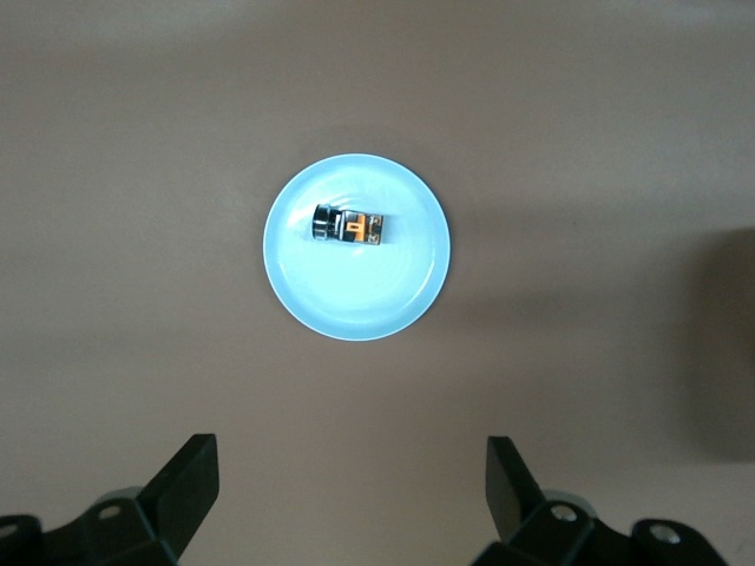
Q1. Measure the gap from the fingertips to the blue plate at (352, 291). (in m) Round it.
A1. 0.32

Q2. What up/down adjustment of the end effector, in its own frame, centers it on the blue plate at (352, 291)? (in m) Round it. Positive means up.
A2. 0.03

